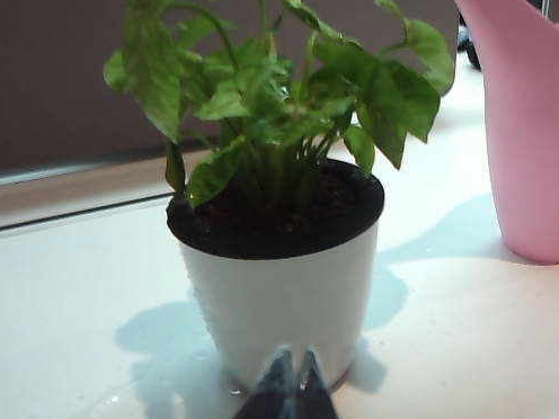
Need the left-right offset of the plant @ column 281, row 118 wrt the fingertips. left 2.4 cm
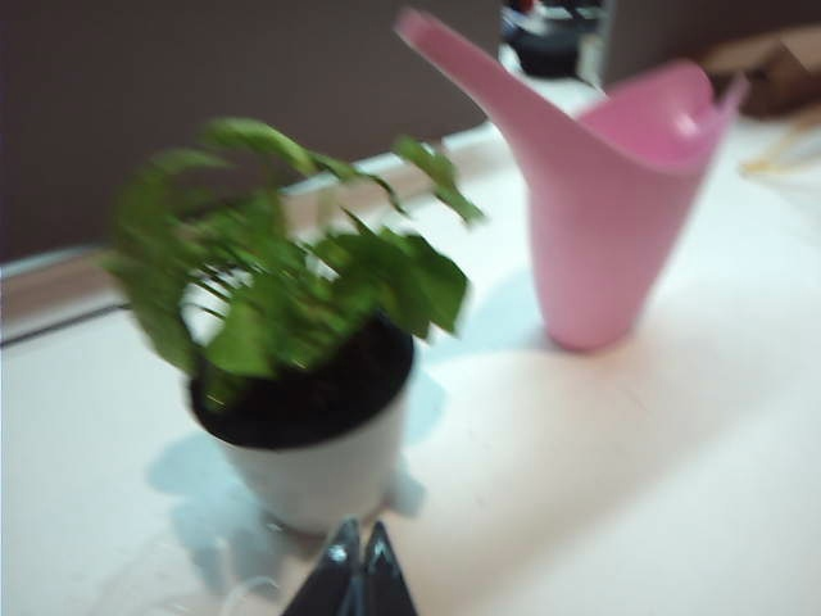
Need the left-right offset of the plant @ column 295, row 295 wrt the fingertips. left 4.9 cm
